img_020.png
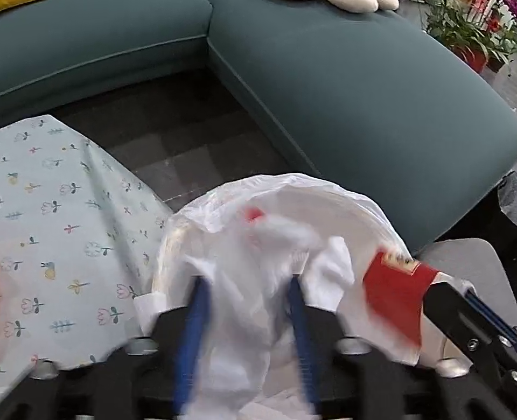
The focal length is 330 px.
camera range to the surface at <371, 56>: 65 cm
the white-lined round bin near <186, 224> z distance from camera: 29 cm
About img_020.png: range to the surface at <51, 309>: 24 cm
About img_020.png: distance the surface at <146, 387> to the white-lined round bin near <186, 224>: 22 cm
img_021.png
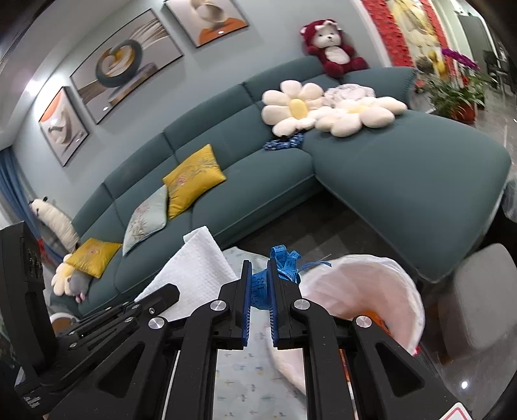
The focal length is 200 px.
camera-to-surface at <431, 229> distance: 36 cm
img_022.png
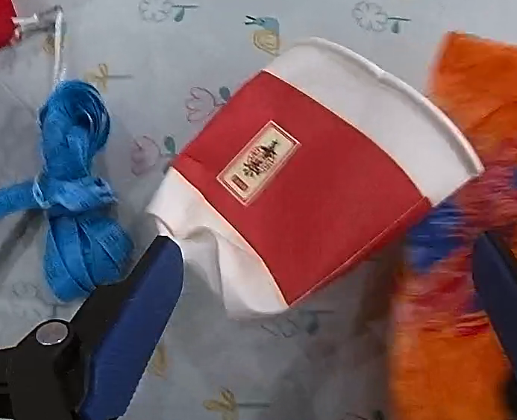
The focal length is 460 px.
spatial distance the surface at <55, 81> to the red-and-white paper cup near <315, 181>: 12 cm
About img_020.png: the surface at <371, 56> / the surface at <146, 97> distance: 77 cm
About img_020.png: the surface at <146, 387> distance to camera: 7 cm
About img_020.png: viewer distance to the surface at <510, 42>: 171 cm
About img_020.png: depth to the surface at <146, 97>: 107 cm
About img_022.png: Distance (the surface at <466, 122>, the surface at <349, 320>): 9 cm
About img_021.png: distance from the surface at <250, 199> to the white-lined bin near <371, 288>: 69 cm
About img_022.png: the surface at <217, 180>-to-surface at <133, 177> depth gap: 3 cm
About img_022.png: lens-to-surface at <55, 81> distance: 18 cm
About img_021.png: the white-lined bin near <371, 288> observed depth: 35 cm
